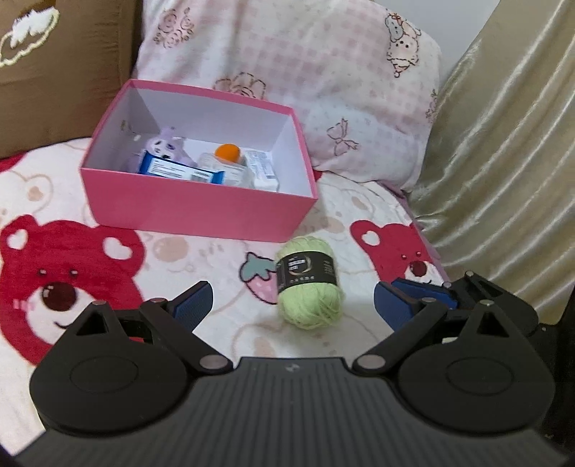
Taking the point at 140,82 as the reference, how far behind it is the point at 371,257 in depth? 11.9 centimetres
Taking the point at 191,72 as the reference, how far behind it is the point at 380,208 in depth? 17.3 centimetres
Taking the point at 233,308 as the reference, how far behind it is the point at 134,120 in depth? 7.8 centimetres
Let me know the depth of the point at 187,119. 42.6 centimetres
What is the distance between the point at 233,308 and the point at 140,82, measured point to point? 37.6 centimetres
